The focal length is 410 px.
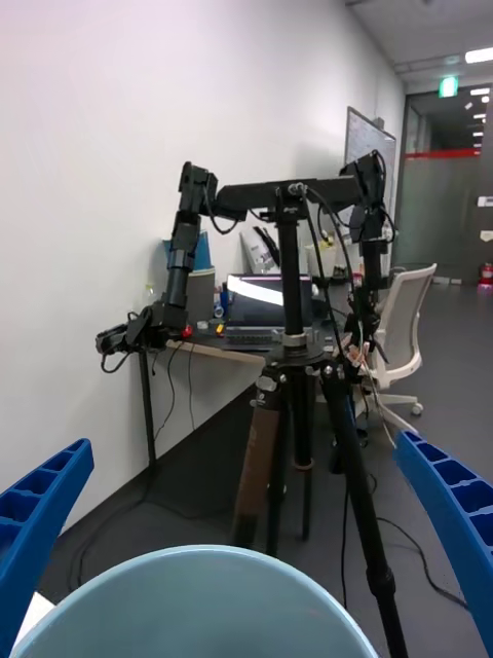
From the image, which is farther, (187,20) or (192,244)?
(187,20)

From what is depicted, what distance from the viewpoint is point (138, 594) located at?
8.43 inches

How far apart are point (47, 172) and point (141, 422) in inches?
41.74

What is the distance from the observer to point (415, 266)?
6.427 m

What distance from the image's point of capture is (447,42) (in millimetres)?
4464

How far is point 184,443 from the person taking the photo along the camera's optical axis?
6.952 ft

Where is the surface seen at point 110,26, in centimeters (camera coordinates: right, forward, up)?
(-45.8, 137.4, 105.6)

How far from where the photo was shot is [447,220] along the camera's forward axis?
6016mm

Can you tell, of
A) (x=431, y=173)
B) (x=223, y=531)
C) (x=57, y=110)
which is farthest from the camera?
(x=431, y=173)

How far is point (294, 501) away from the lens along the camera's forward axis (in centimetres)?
174.1

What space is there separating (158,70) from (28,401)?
1354 mm

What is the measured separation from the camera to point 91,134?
1364 millimetres

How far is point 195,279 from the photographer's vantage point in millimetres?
1701

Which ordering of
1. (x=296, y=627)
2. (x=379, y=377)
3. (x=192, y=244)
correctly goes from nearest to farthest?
(x=296, y=627) < (x=192, y=244) < (x=379, y=377)

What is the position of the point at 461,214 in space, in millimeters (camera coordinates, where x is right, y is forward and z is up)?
(3226, 5888, 1734)

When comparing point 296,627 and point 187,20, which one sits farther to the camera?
point 187,20

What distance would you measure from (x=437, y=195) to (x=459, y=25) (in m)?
2.338

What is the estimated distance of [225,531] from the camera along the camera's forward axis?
155.5 cm

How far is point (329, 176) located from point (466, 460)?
248.2 centimetres

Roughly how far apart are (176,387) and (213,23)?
1.727m

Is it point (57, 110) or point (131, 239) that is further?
point (131, 239)

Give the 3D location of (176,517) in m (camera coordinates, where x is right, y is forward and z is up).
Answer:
(-0.271, 1.626, -0.753)

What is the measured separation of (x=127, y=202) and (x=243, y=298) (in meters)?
0.588
